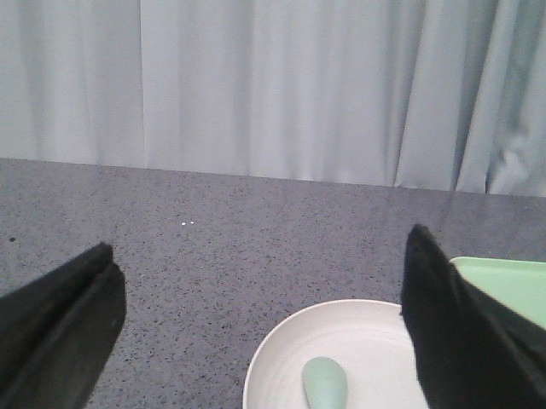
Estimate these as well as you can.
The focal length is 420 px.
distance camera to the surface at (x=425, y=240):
98 millimeters
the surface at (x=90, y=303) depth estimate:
84 millimeters
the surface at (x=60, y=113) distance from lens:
709 millimeters
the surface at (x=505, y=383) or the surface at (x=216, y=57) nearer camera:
the surface at (x=505, y=383)
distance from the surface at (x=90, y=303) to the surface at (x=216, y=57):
634 millimeters
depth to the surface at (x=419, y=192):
744 millimeters
